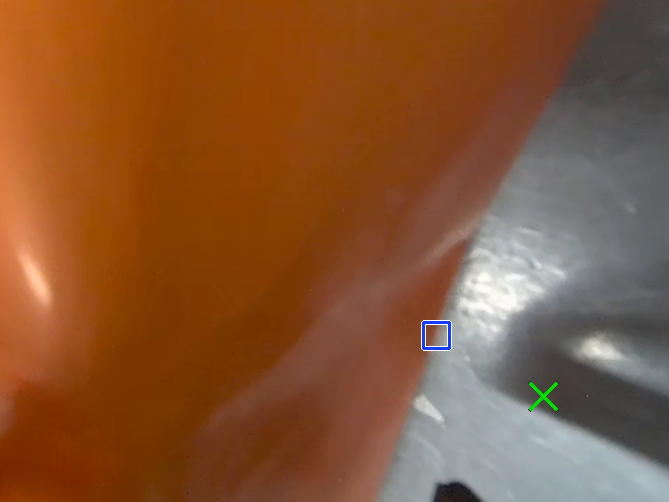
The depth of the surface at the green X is 117 millimeters.
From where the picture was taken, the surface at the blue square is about 122 millimeters away.
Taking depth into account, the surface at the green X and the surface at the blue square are 19 millimeters apart.
